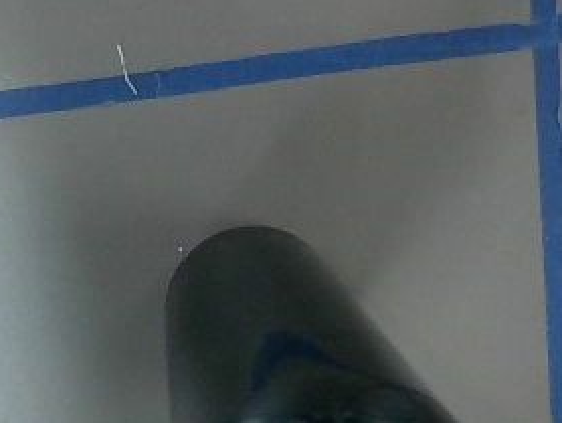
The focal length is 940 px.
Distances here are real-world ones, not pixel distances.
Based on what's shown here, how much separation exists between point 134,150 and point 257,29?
0.06 m

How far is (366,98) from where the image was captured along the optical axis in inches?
13.66

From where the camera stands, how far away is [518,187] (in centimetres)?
36.1

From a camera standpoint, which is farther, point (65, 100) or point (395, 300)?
point (395, 300)

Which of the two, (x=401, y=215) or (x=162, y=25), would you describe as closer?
(x=162, y=25)

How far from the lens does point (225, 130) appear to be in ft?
1.12

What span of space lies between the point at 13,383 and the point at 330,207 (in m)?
0.14

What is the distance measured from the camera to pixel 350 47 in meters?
0.34

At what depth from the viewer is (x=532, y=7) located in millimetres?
348

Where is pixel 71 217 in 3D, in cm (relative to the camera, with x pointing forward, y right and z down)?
(34.1, -7.7, 0.2)

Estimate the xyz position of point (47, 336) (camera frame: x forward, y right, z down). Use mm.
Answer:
(349, -88, 48)

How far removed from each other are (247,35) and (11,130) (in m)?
0.09

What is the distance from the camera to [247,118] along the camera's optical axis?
34.3 centimetres

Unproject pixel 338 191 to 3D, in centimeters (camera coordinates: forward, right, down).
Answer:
(35.2, 2.1, -0.8)

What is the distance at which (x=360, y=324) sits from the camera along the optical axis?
24.5cm

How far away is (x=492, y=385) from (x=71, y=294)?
0.17m

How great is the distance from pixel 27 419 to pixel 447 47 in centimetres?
21.2

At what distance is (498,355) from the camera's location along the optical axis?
1.225 ft

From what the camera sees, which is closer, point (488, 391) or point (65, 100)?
point (65, 100)

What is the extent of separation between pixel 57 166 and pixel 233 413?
0.16m

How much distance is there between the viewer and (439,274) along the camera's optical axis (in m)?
0.36
